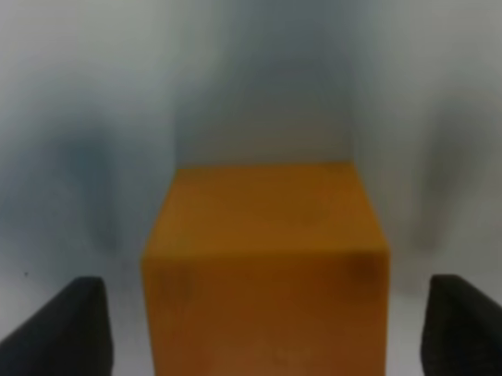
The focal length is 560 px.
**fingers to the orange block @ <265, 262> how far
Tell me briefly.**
The orange block @ <265, 262> is located 0.025 m from the end effector's fingertips.

